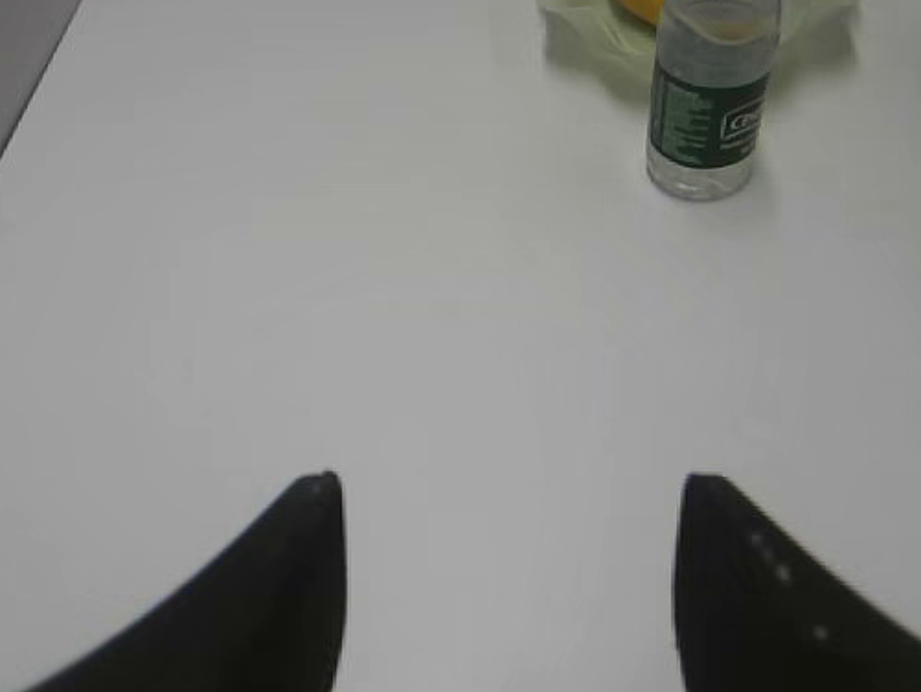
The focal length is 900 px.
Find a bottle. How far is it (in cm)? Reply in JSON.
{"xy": [721, 8], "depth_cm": 42.3}
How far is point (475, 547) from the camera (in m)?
0.371
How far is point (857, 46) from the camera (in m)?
0.588
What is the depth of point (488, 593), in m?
0.358
